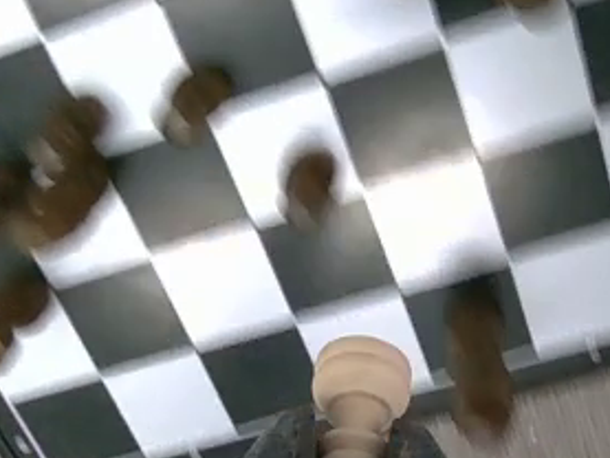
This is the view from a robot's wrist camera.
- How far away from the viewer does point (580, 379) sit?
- 27.6 centimeters
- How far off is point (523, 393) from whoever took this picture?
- 28.0 centimeters
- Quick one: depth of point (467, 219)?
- 25.8 centimeters
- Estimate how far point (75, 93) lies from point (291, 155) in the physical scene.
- 5.7 centimeters
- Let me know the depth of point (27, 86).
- 25.5 centimeters
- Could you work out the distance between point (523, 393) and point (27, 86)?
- 16.3 centimeters
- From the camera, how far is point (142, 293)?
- 27.7 centimeters
